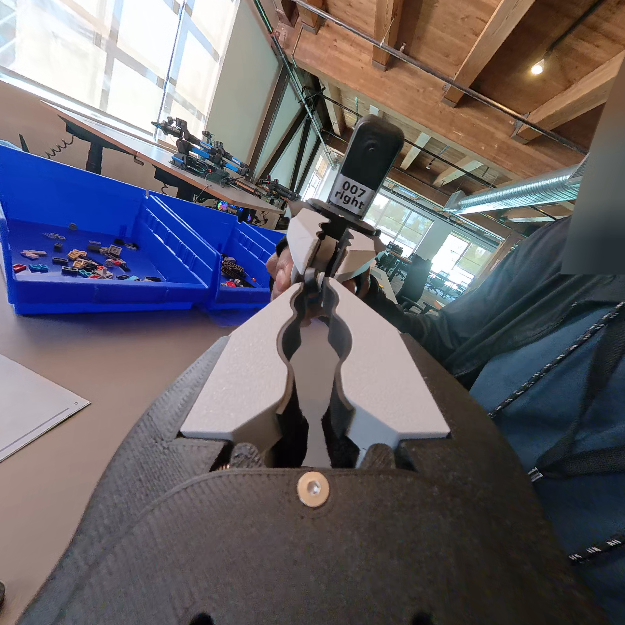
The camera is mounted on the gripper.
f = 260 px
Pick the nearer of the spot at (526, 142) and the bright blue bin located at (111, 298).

bright blue bin located at (111, 298)

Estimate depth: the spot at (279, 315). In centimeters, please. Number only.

10.5

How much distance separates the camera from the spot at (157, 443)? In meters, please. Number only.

0.062

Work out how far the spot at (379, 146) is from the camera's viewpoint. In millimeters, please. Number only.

229

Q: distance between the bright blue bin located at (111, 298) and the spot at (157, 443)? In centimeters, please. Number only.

31.7

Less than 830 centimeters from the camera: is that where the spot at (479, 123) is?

yes

